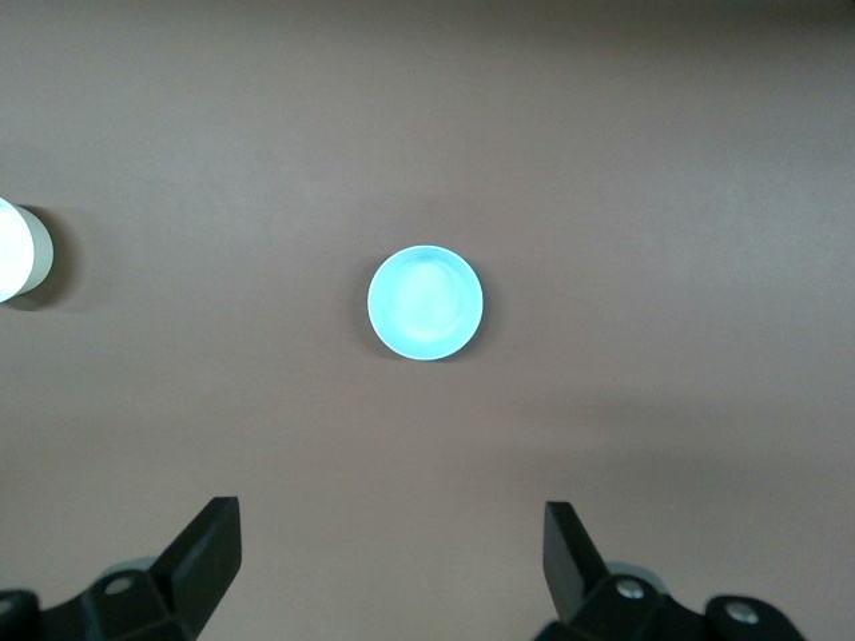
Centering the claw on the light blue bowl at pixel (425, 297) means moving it 9 mm right and 40 mm up.
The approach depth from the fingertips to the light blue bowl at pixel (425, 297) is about 422 mm.
